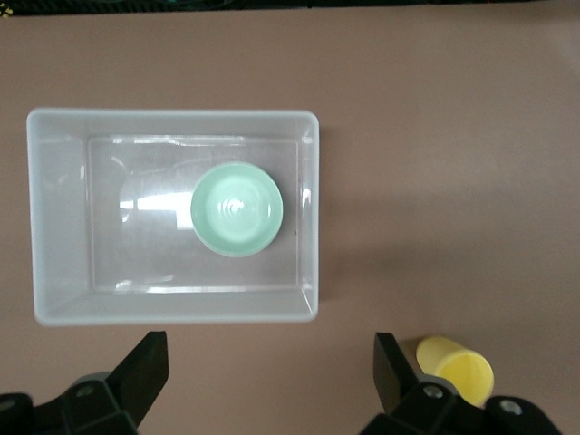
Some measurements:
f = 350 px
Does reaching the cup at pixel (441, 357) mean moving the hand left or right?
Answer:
right
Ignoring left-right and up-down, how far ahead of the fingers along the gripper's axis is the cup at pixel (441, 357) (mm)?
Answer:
273
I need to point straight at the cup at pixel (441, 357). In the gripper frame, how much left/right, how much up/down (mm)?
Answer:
right: 201, then down: 137
